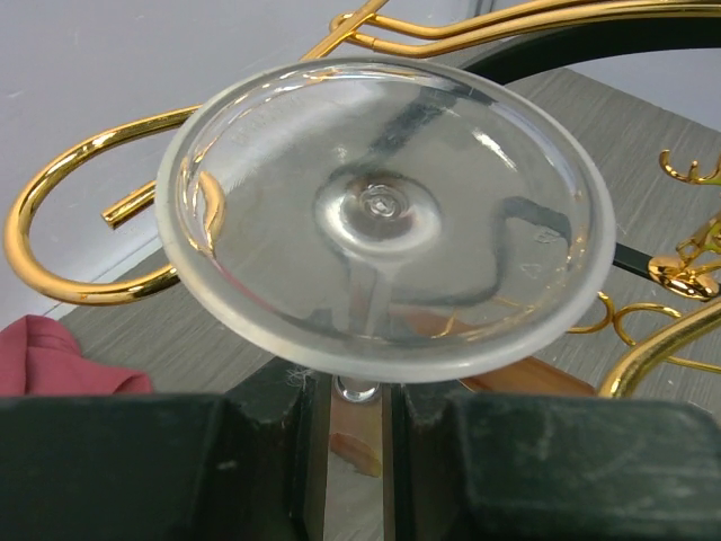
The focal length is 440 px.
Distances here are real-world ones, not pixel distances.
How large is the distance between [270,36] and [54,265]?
27.7 centimetres

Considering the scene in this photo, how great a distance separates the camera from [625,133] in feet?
1.731

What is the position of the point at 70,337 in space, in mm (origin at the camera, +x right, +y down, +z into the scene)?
(-226, 51, 340)

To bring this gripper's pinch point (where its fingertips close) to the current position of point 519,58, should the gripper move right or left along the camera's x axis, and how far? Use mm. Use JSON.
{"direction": "right", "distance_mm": 49}

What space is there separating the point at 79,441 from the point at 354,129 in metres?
0.074

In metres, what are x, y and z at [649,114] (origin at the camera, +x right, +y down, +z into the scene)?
(0.365, -0.200, 0.553)

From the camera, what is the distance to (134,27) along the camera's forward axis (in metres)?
0.311

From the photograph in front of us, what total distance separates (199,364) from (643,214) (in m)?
0.450

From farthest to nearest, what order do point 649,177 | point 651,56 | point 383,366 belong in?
point 651,56 → point 649,177 → point 383,366

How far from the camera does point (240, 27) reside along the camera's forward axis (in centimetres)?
37.9

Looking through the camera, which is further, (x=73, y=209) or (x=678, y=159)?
(x=678, y=159)

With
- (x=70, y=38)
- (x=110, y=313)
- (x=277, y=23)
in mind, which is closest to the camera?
(x=70, y=38)

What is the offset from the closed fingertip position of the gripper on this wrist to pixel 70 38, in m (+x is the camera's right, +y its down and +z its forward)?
(-0.187, -0.169, 0.135)

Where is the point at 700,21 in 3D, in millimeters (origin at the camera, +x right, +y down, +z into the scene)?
(80, -59, 104)

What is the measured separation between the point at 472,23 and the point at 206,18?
0.300m

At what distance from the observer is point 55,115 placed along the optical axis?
302mm

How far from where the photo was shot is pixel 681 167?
49.6 centimetres

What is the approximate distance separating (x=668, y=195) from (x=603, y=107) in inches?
6.14

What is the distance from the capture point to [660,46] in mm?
111

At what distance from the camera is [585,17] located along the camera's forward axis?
0.113 metres

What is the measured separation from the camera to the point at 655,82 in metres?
0.598

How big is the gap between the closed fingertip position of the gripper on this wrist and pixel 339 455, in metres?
0.192

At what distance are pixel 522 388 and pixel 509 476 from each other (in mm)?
318

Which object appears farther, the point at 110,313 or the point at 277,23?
the point at 277,23

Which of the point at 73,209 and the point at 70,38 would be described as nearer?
the point at 70,38

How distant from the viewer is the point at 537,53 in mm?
125

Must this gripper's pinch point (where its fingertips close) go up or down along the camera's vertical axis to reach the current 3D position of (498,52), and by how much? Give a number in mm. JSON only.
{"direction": "up", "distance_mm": 82}
